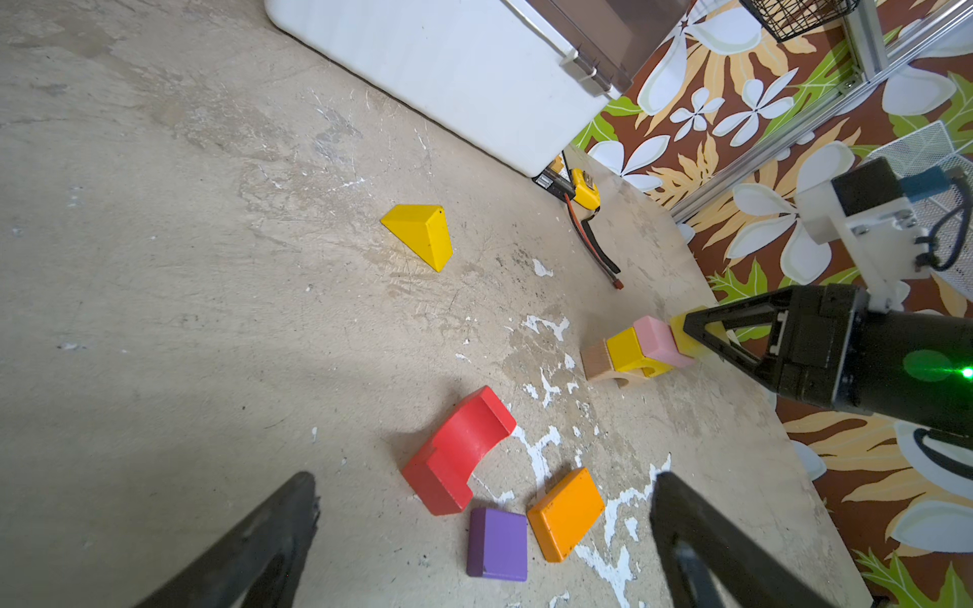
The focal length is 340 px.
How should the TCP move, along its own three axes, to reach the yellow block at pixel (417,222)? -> Shift 46 mm to the left, 23 mm up and 187 mm forward.
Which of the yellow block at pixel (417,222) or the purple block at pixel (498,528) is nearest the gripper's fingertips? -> My pick is the purple block.
